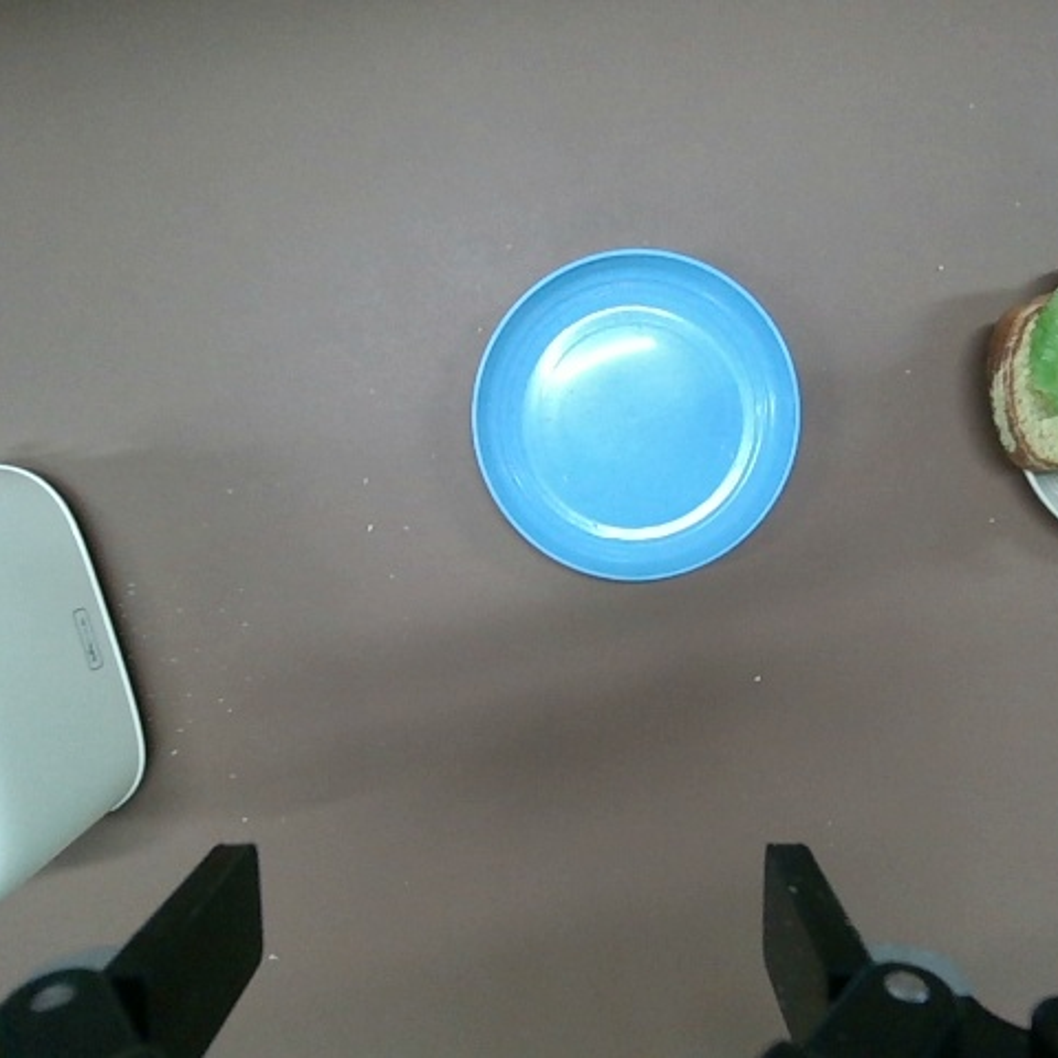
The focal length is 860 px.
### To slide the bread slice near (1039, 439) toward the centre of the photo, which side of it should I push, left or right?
right

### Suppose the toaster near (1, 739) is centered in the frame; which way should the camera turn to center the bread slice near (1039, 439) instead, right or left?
right

